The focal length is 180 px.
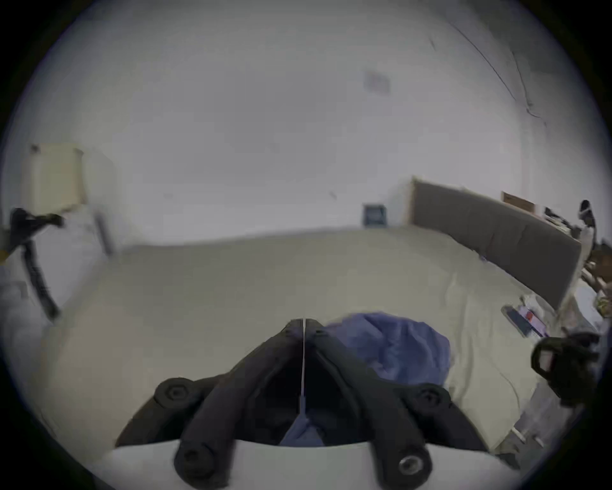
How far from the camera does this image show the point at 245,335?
1.195 feet

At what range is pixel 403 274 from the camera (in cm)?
58.4

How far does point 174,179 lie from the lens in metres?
0.791

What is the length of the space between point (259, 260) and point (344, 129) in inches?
34.11

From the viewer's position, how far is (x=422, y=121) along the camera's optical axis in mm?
957

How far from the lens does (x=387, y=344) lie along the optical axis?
280 mm

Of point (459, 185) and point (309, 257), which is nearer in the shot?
point (309, 257)

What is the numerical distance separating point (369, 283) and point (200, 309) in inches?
20.30

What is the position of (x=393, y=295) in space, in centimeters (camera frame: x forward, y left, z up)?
(48.6, -25.9, -14.7)

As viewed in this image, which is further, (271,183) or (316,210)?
(316,210)

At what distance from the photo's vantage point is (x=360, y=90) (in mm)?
811

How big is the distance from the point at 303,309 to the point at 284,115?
0.940 metres

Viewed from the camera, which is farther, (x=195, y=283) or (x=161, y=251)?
(x=161, y=251)

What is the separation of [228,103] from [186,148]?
330mm

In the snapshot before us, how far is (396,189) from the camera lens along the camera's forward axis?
1.120 m

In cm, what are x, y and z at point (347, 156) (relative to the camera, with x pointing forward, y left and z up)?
(96.9, -24.3, 53.1)

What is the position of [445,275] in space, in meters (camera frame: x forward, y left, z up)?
(0.540, -0.520, -0.112)

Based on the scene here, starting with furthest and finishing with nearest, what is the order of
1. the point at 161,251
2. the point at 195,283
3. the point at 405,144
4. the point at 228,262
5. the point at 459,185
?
the point at 459,185
the point at 405,144
the point at 161,251
the point at 228,262
the point at 195,283

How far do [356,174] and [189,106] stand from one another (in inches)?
41.81

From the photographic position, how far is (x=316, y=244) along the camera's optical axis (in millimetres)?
844

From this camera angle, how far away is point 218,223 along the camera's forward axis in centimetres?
95.1

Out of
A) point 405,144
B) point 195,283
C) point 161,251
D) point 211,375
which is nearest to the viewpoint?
point 211,375

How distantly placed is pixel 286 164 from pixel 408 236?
30.74 inches
